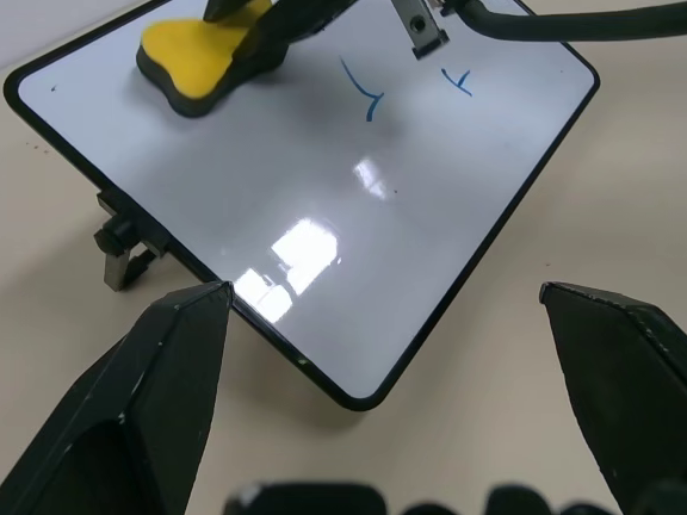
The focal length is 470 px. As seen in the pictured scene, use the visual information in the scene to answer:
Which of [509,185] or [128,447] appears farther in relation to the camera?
[509,185]

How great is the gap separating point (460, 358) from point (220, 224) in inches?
4.74

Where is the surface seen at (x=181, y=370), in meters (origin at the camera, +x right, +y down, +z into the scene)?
(-0.025, 0.018, 0.074)

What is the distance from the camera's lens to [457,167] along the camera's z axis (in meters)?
0.25

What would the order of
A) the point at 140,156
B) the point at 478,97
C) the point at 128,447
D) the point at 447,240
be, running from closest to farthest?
1. the point at 128,447
2. the point at 140,156
3. the point at 447,240
4. the point at 478,97

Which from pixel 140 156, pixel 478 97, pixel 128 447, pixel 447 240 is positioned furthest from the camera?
pixel 478 97

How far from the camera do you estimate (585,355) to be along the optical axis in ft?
0.28

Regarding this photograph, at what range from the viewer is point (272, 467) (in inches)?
7.50

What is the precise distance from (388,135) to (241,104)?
0.243ft

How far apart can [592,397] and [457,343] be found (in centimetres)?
13.3

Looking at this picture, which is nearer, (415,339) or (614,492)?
(614,492)

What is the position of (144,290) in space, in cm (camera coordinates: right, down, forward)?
(-10.8, 1.8, 25.8)

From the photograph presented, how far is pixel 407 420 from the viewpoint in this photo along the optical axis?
0.646 feet

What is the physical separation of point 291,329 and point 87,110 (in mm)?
120

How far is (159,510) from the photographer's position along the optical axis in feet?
0.22

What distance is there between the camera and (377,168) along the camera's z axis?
0.761 ft

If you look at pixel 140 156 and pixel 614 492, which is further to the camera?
pixel 140 156

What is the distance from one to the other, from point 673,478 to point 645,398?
1.1cm

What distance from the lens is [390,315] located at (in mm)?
210

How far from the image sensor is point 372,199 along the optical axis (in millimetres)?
226

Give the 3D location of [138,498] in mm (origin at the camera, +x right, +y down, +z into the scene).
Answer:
(-28, 34, 66)

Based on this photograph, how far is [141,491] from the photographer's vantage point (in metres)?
0.07
